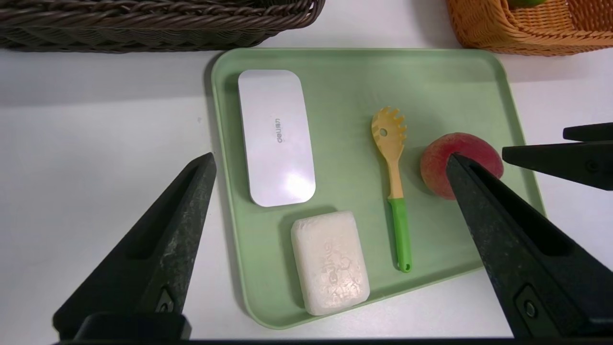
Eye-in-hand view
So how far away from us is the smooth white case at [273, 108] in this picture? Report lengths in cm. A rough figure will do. 29 centimeters
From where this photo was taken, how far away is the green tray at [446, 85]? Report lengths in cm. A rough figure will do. 39 centimeters
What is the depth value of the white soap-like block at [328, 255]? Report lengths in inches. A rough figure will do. 11 inches
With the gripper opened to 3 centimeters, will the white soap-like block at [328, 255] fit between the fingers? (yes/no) No
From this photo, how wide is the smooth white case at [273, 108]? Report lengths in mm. 60 millimeters
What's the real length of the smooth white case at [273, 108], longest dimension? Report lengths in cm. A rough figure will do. 13 centimeters
